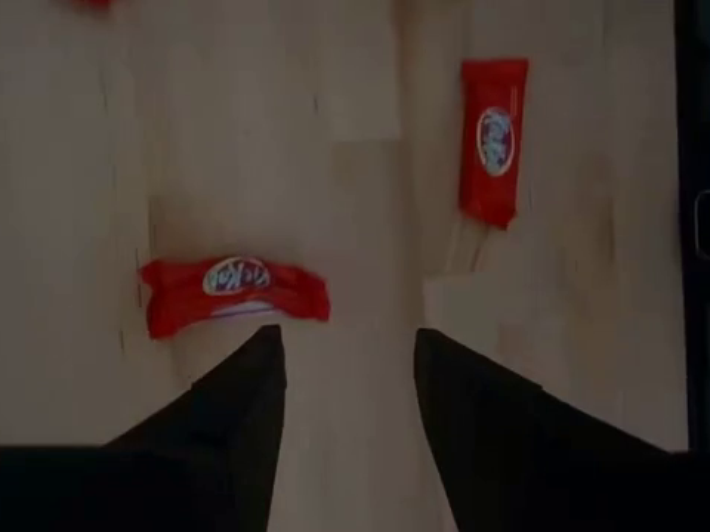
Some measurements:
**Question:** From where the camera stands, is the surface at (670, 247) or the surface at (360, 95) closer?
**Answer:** The surface at (360, 95).

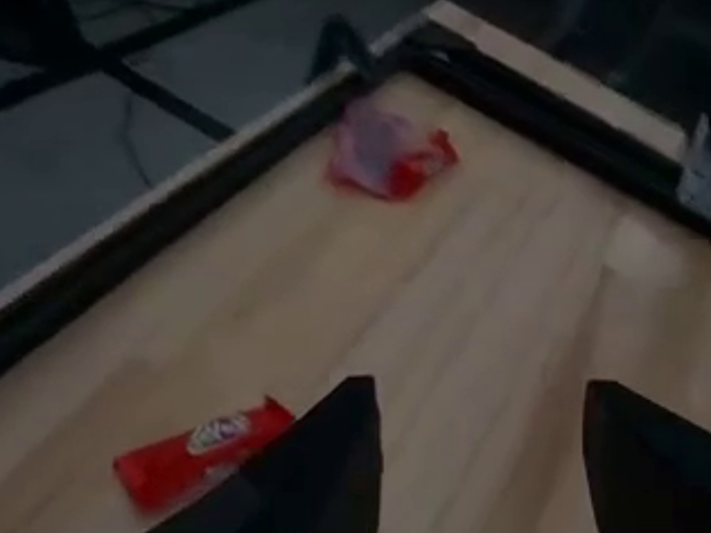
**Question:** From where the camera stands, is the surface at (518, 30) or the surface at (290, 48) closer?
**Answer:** The surface at (290, 48).

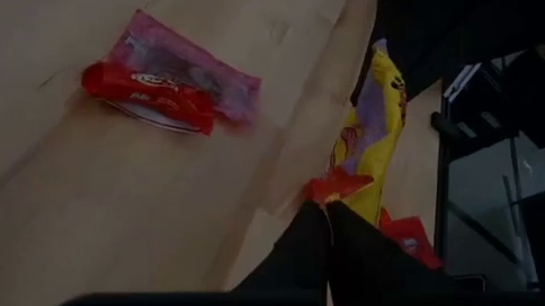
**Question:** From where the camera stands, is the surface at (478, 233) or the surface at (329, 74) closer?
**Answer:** The surface at (329, 74).

